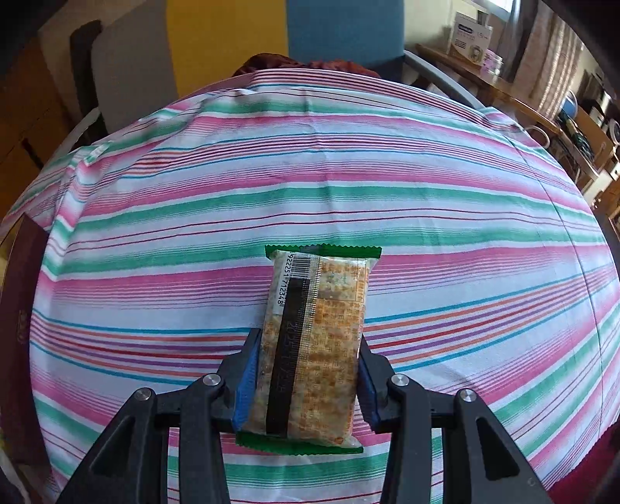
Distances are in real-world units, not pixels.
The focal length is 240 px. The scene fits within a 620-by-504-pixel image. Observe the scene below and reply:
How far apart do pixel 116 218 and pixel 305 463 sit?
234 millimetres

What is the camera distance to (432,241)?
14.5 cm

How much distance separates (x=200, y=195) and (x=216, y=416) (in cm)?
15.7

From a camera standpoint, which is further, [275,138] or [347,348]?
[275,138]

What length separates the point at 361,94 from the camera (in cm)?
22.6

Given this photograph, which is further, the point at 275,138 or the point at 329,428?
the point at 275,138

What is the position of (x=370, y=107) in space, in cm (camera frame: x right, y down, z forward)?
(7.5, -18.6, 21.9)

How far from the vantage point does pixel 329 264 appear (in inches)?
4.42

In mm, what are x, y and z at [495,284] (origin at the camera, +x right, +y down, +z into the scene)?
(135, 10, 130)

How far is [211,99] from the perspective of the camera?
0.196 m

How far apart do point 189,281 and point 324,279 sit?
8.4 cm

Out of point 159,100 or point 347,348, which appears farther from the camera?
point 159,100

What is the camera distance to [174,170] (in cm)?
18.0

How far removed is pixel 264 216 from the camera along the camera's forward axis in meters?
0.154

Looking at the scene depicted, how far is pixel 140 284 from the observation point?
0.133m

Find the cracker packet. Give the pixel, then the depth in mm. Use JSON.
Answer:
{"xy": [314, 349], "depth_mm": 97}

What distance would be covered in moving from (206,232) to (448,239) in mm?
168

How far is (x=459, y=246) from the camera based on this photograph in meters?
0.143
